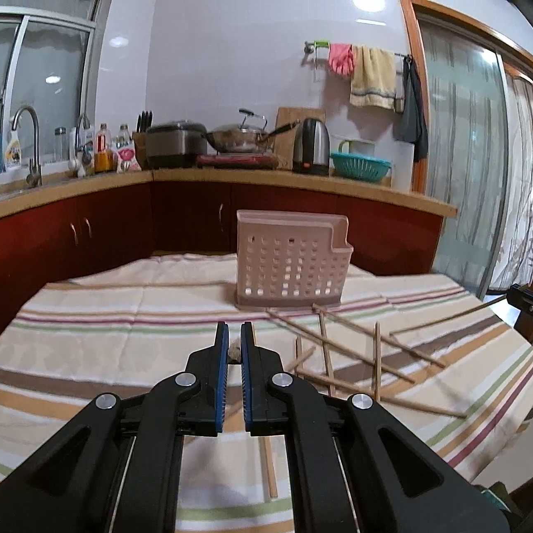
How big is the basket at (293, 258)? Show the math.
True span ≈ 15.5 cm
Edge pixels: (294, 308), (295, 212)
Span in the image = √((295 − 294)² + (308 − 212)²) = 96 px
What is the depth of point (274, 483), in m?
0.151
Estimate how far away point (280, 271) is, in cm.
37.4
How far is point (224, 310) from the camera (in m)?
0.397
